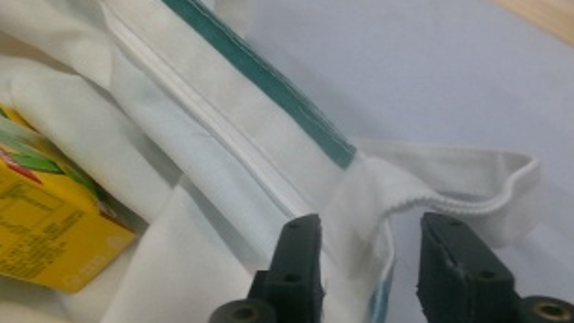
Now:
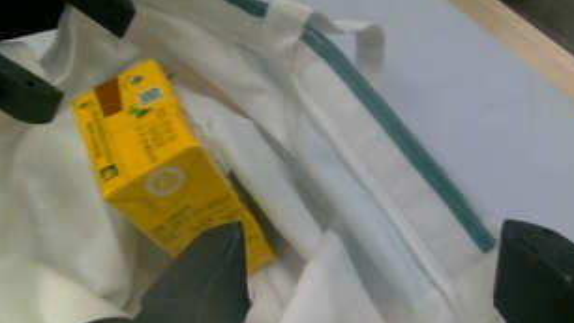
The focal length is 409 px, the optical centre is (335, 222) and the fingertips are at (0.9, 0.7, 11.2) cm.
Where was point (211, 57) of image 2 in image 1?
[3, 2]
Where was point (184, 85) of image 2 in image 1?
out of view
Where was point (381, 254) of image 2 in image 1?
[226, 198]
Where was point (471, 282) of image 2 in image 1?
[337, 210]
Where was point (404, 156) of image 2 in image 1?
[238, 70]
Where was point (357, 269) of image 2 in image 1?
[214, 226]
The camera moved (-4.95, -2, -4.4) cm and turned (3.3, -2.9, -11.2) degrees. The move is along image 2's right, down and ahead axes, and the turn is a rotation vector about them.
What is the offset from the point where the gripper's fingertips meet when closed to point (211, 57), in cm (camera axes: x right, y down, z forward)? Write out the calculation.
In image 1: (3, 2)
Lens distortion: small
Without the rotation = (3, 2) rotated by (-3.3, 2.9, 11.2) degrees = (88, -15)
Disparity in x = 88 − 211 = -123 px
Pixels from centre = 88 − 335 = -247 px
Depth = (focal length × move right − pixels from centre × move ahead) ÷ disparity = (409 × (-4.95) − (-247) × (-4.4)) ÷ (-123) = (-2024.55 − 1086.8) ÷ (-123) = -3111.35 ÷ (-123) = 25.3 cm
Right of the camera = (x − centre x) × depth ÷ focal length = (211 − 335) × 25.3 ÷ 409 = -7.7 cm
Down from the camera = (y − centre y) × depth ÷ focal length = (57 − 222) × 25.3 ÷ 409 = -10.2 cm
From the fingertips = (right, down, depth) − fingertips = (-7.7, -10.2, 25.3) − (0.9, 0.7, 11.2) = (-8.6, -10.9, 14.1) cm
Would closing now pinch that exact spot? no
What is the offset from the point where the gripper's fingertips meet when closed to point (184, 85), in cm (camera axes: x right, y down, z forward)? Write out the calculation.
In image 1: out of view, so can't triangulate
Depth by eye ≈ 28.4 cm
Right of the camera = (x − centre x) × depth ÷ focal length = (184 − 335) × 28.4 ÷ 409 = -10.5 cm
Down from the camera = (y − centre y) × depth ÷ focal length = (85 − 222) × 28.4 ÷ 409 = -9.5 cm
From the fingertips = (right, down, depth) − fingertips = (-10.5, -9.5, 28.4) − (0.9, 0.7, 11.2) = (-11.4, -10.2, 17.2) cm
Would closing now pinch that exact spot? no
